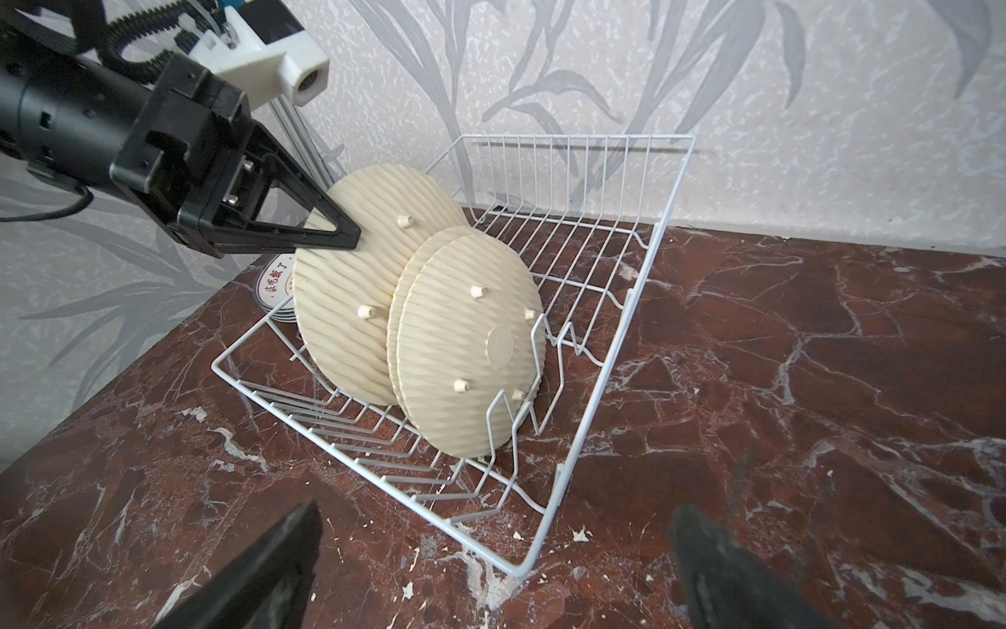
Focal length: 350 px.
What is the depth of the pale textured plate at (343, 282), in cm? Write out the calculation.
Physical size ≈ 16.1 cm
Edges: (326, 376), (409, 168)
Size in pixels = sqrt((409 - 326)^2 + (376 - 168)^2) = 224 px
Distance = focal length * physical size / size in pixels = 350 * 16.1 / 224 = 25.2 cm
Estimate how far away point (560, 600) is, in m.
0.258
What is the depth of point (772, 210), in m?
0.464
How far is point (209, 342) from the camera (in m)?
0.552
